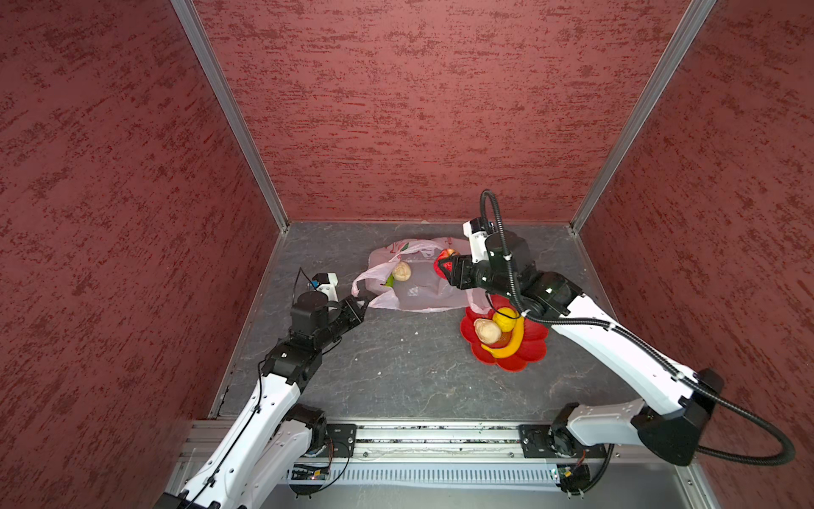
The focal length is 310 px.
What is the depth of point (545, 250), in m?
1.154
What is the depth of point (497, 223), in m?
0.485
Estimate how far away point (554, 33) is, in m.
0.760
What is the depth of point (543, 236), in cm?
120.4
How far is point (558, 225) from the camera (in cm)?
124.4
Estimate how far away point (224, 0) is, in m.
0.720
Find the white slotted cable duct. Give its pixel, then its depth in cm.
(545, 472), 72.3 cm
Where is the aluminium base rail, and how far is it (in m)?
(373, 440), 0.768 m
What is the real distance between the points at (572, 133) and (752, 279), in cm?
59.3
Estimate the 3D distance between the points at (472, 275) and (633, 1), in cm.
75.4
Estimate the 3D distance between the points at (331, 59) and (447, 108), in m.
0.338
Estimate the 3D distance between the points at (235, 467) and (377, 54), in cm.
90.1
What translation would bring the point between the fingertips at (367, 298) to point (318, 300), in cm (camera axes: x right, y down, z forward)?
-6.3, -2.6, -19.0
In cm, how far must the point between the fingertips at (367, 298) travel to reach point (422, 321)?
25.6
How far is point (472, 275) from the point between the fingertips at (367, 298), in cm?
29.2
